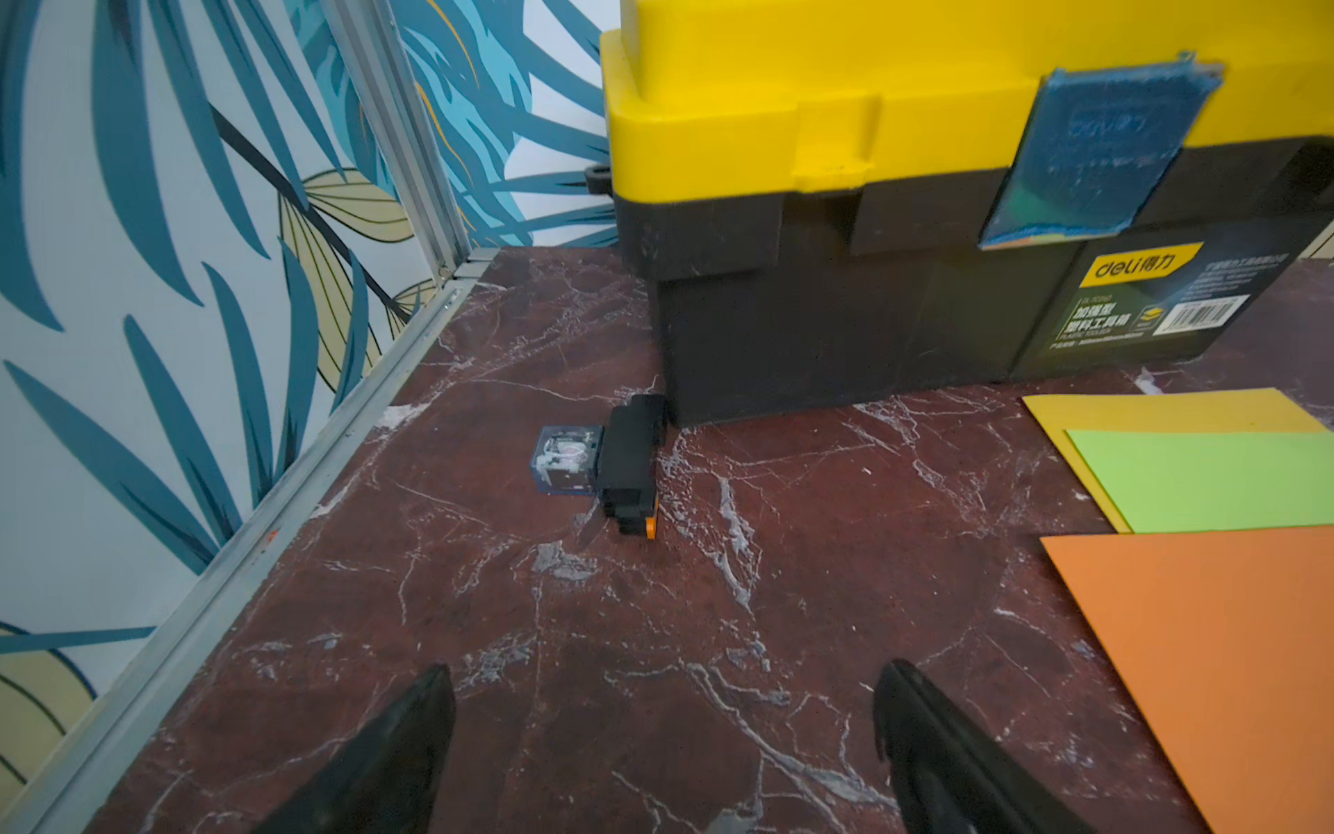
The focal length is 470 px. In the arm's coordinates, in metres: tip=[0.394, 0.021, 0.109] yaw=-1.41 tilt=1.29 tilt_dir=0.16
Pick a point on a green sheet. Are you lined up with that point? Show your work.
Green sheet: pixel (1178, 481)
Spot straight below the gripper: (668, 790)
Gap right in the picture ~ 0.253 m
Gap up in the picture ~ 0.112 m
Picture right, in the arm's axes = (cos(yaw), sin(yaw)) = (cos(-1.41), sin(-1.41)) = (0.160, -0.987)
Picture up, in the arm's axes = (-sin(yaw), cos(yaw)) = (0.987, 0.160)
Move = gap right * picture right + gap up * picture up = 0.253 * (0.160, -0.987) + 0.112 * (0.987, 0.160) = (0.151, -0.232) m
Target = tip + move = (0.394, 0.021) + (0.151, -0.232) = (0.545, -0.211) m
Length of the move = sqrt(0.151**2 + (-0.232)**2) = 0.277 m
Lined up (within 0.02 m)? 0.277 >= 0.02, so no
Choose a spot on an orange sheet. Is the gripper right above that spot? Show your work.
Orange sheet: pixel (1206, 609)
Spot straight below the gripper: (668, 790)
Gap right in the picture ~ 0.220 m
Gap up in the picture ~ 0.053 m
Picture right, in the arm's axes = (cos(yaw), sin(yaw)) = (cos(-1.41), sin(-1.41)) = (0.160, -0.987)
Picture up, in the arm's axes = (-sin(yaw), cos(yaw)) = (0.987, 0.160)
Move = gap right * picture right + gap up * picture up = 0.220 * (0.160, -0.987) + 0.053 * (0.987, 0.160) = (0.088, -0.209) m
Target = tip + move = (0.394, 0.021) + (0.088, -0.209) = (0.482, -0.188) m
Length of the move = sqrt(0.088**2 + (-0.209)**2) = 0.227 m
Lined up (within 0.02 m)? 0.227 >= 0.02, so no
